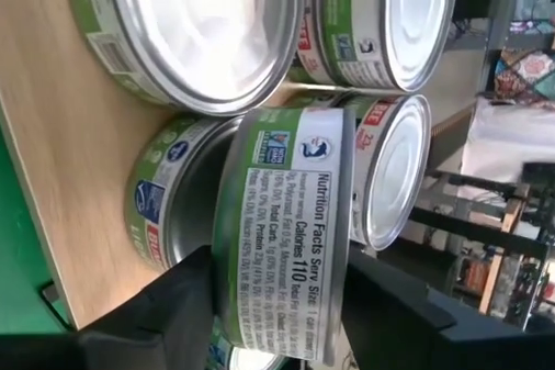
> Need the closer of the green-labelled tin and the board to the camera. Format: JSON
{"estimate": "green-labelled tin"}
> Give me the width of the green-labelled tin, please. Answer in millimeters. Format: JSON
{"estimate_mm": 34}
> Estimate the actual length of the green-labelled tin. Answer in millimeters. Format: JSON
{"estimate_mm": 69}
